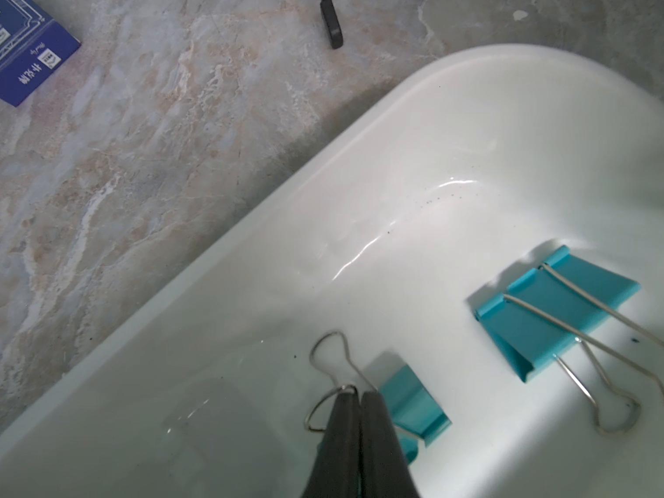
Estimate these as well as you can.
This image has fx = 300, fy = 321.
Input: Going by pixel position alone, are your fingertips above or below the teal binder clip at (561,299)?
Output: Below.
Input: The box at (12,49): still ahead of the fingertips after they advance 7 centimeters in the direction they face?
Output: Yes.
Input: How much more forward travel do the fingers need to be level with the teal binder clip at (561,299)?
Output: 3.4 centimeters.
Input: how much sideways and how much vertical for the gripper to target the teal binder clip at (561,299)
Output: 8.2 centimeters right, then 1.4 centimeters up.
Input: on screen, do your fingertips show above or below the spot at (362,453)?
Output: Above.
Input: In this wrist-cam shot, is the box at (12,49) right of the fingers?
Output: No.
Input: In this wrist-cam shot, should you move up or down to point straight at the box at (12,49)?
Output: Up.
